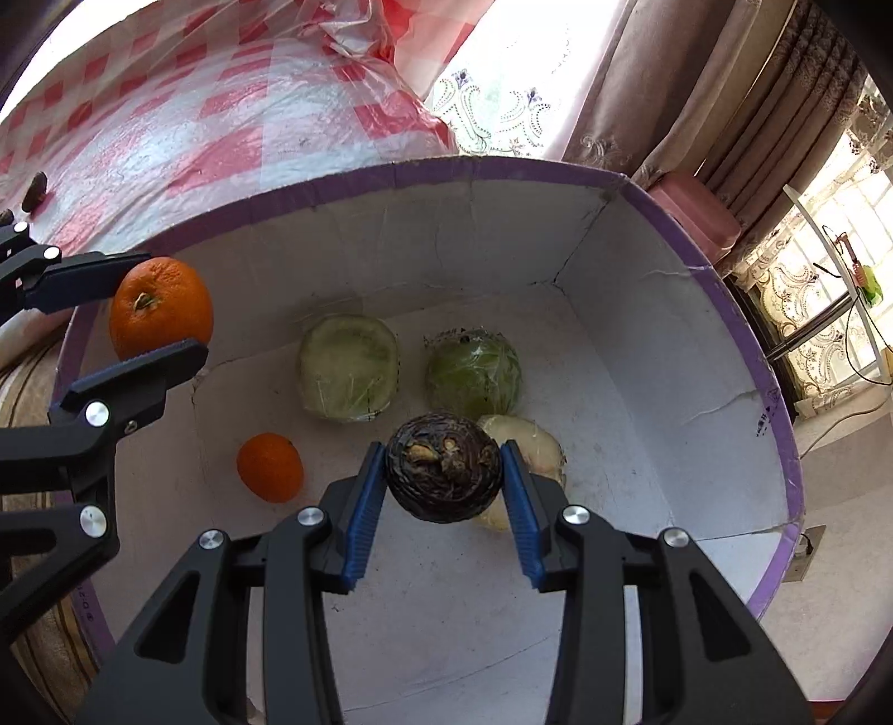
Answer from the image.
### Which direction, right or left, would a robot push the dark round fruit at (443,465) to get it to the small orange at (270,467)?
left

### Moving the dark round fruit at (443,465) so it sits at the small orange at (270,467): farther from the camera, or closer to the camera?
farther

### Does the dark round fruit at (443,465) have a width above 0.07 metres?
no

